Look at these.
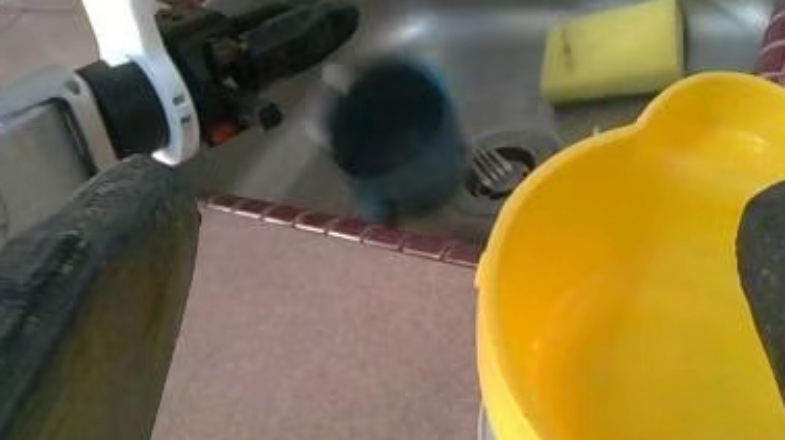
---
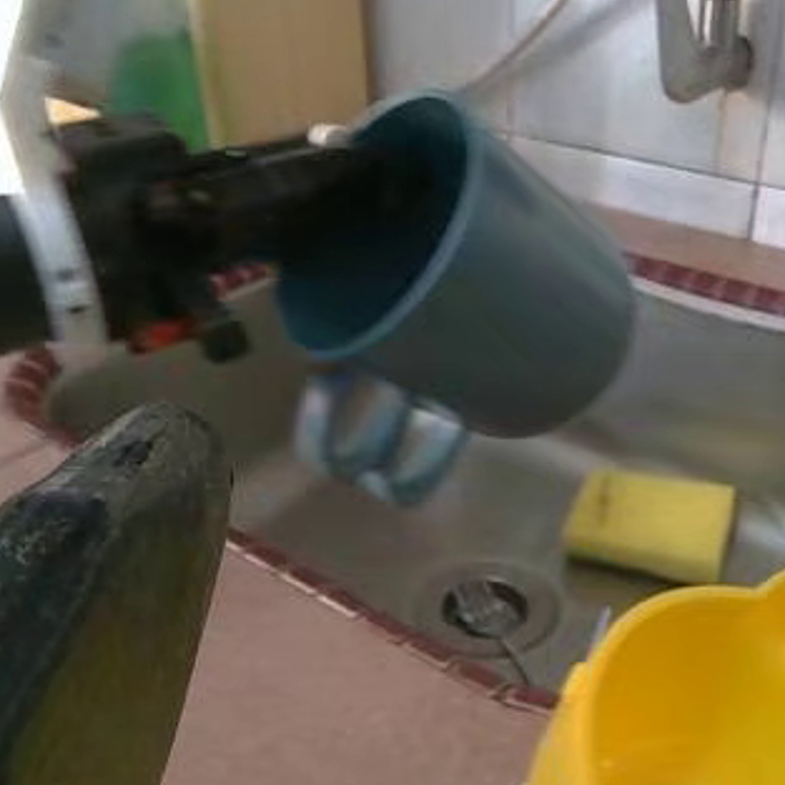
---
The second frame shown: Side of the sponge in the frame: right.
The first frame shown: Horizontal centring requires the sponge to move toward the left.
